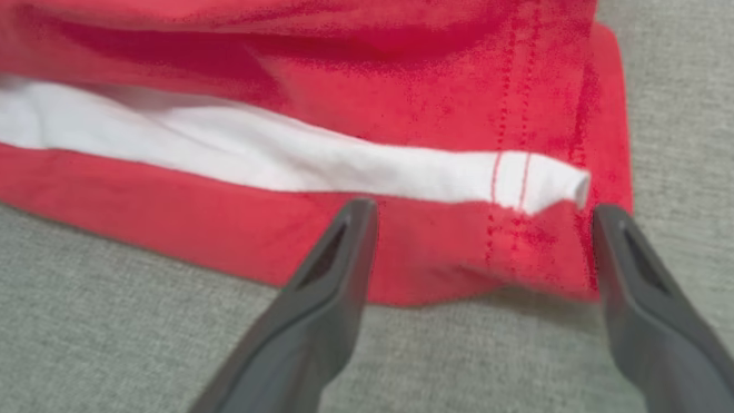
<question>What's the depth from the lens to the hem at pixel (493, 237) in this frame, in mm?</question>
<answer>101 mm.</answer>
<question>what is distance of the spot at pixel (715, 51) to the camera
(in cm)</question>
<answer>12.8 cm.</answer>
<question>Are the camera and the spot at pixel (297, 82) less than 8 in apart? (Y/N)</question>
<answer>Y</answer>
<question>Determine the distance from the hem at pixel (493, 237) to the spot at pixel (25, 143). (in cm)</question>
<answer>approx 12.8 cm</answer>
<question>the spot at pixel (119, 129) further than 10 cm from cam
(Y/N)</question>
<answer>Y</answer>
